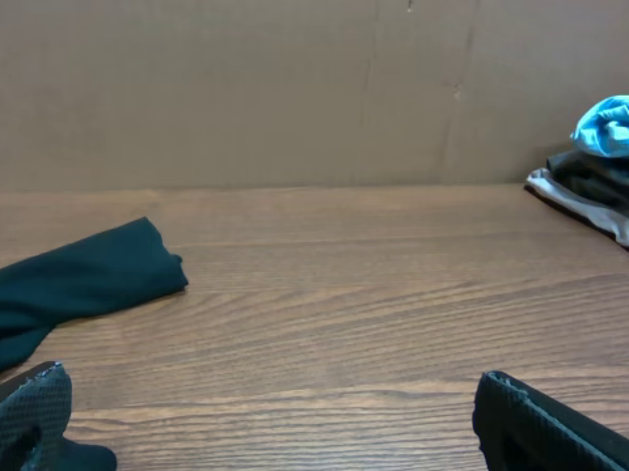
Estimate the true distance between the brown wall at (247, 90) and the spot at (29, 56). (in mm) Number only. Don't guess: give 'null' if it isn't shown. 262
